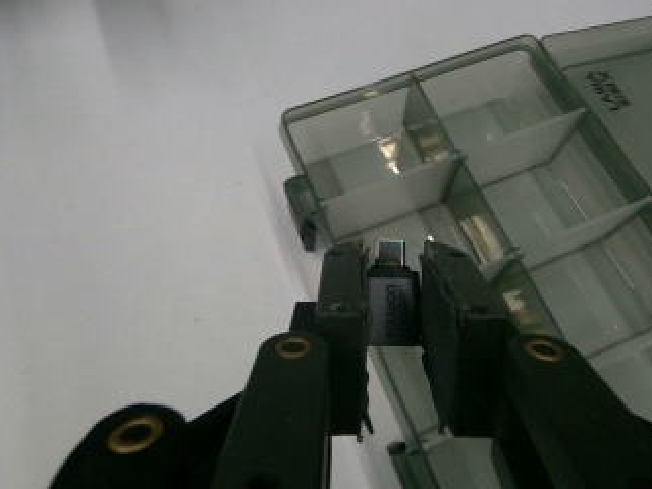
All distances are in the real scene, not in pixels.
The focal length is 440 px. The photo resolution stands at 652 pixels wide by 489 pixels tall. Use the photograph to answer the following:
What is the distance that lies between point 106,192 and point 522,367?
0.233 meters

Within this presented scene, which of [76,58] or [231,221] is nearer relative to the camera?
[231,221]

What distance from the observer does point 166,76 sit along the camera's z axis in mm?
267

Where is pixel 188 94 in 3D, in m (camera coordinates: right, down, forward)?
(-0.080, -0.087, 0.261)

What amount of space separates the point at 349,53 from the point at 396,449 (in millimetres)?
217

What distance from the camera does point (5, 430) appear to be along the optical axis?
0.197 m

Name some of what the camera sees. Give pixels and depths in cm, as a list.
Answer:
- small grey adapter [390,296]: 8.5 cm

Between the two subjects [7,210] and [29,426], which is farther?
[7,210]

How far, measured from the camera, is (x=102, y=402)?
0.198m

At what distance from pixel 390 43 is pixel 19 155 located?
0.726 feet

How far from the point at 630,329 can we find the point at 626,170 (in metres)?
0.071

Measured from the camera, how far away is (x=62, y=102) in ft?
0.867

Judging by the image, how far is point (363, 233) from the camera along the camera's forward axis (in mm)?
218

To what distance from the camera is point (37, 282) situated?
0.222m

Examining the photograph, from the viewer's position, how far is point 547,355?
0.063 m

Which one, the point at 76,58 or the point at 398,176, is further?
the point at 76,58

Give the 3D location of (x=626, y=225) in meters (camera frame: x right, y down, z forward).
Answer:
(0.136, -0.009, 0.193)

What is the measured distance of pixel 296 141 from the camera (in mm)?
211
